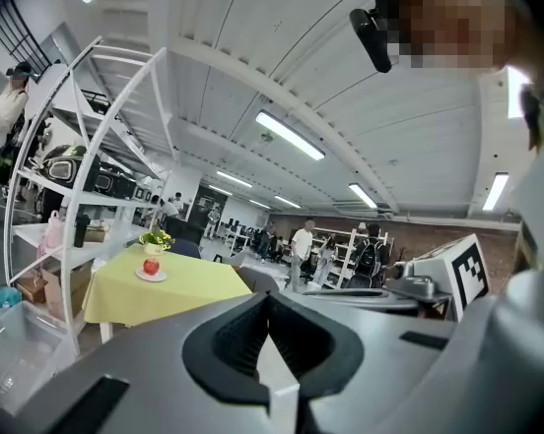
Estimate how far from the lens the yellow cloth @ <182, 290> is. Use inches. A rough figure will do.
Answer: 23 in
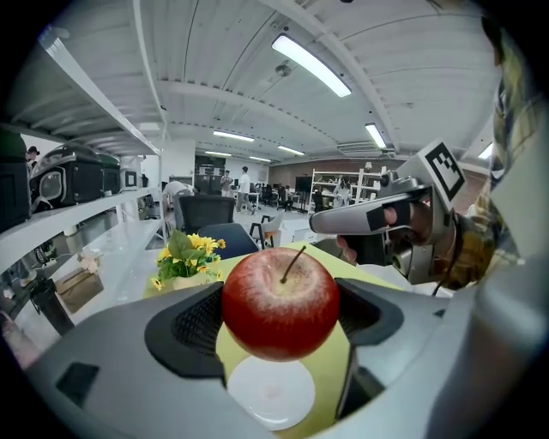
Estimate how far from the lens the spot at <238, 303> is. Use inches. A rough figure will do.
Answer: 3 in
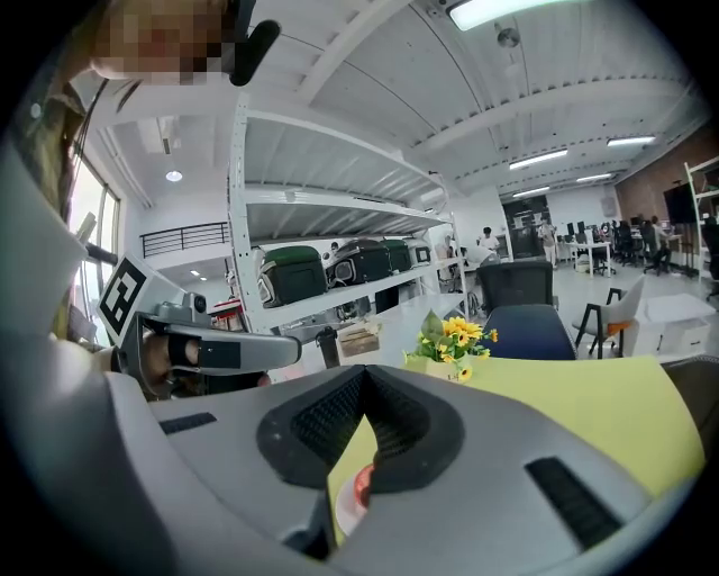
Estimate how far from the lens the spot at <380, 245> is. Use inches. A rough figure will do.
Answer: 40 in
